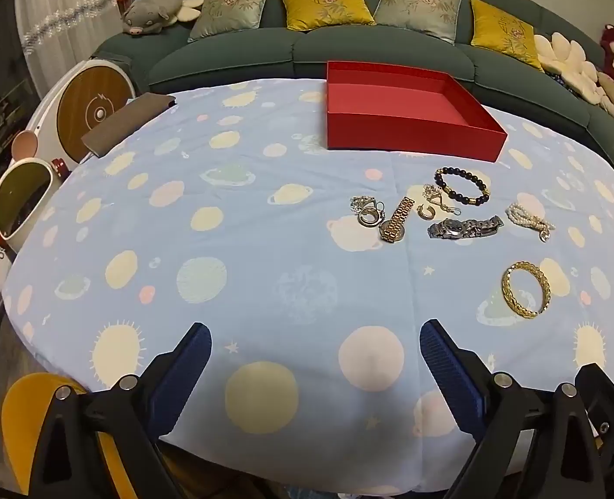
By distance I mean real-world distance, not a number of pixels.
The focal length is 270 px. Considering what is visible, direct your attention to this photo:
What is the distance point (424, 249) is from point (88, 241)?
38.0cm

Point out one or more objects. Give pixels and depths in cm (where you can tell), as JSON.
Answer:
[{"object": "pearl bracelet", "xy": [529, 217]}, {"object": "gold bangle", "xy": [525, 289]}, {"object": "grey pouch", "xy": [128, 122], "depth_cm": 42.1}, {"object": "gold watch", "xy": [397, 220], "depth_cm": 23.6}, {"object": "black bead bracelet", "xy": [463, 186]}, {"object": "silver watch", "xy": [465, 227], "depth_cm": 22.8}]

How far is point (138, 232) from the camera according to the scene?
0.842 ft

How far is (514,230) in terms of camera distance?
22.7 centimetres

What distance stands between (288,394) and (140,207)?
268 mm

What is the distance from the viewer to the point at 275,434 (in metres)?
0.146

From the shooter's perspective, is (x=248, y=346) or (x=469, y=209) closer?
(x=248, y=346)

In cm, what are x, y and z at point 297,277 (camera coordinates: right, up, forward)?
(-0.8, -2.2, 21.5)

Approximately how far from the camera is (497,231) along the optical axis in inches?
8.97

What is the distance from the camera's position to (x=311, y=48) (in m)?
0.801

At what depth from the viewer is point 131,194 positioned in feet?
0.975

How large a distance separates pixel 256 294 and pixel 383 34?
1.156m

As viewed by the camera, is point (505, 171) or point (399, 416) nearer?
point (399, 416)

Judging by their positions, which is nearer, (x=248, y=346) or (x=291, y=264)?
(x=248, y=346)

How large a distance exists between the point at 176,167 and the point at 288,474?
35.5cm

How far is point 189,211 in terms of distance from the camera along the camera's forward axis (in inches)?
10.50

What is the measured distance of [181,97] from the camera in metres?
0.480

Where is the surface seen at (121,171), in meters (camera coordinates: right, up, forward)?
(-0.292, 0.123, 0.337)
